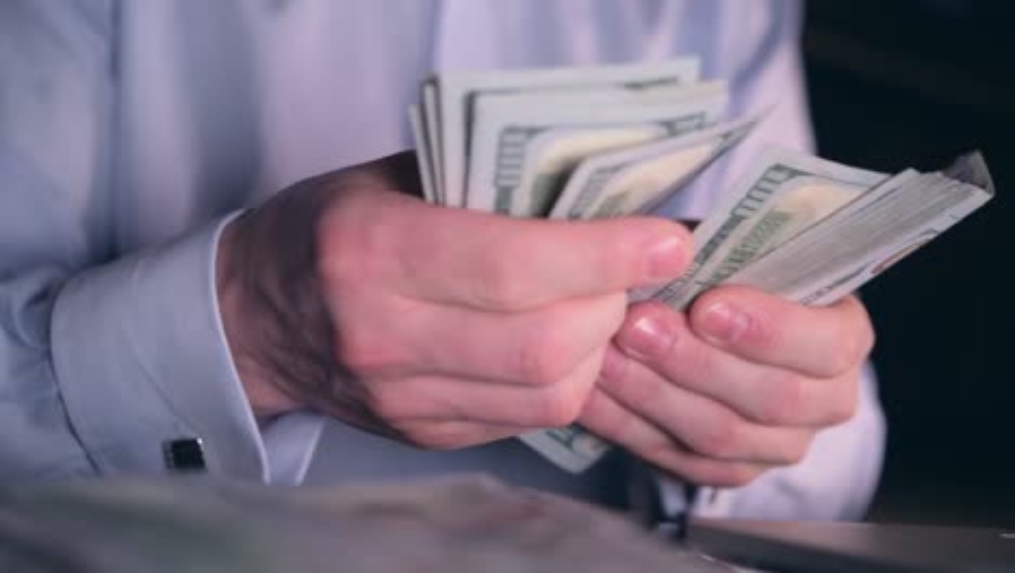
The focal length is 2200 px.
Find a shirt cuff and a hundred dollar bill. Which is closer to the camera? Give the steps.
Shirt cuff: pixel (155, 363), depth ≈ 60.5 cm
Hundred dollar bill: pixel (517, 81), depth ≈ 51.8 cm
Compare the depths: 51.8 < 60.5
Closer: hundred dollar bill
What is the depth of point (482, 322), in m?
0.54
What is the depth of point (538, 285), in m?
0.53
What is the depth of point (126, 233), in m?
0.71
